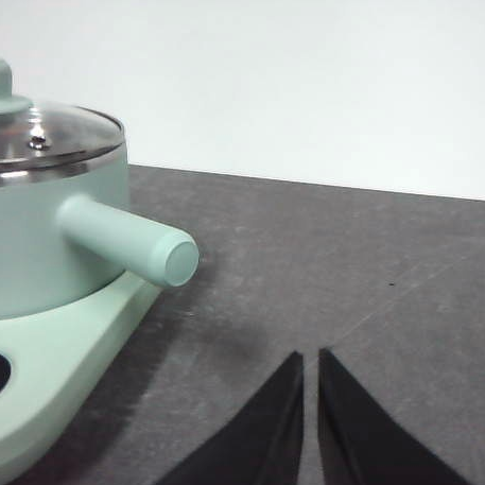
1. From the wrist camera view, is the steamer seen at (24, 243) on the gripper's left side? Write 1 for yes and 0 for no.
1
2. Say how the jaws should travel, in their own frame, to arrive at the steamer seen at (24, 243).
15.9 cm left, 2.0 cm down and 14.8 cm forward
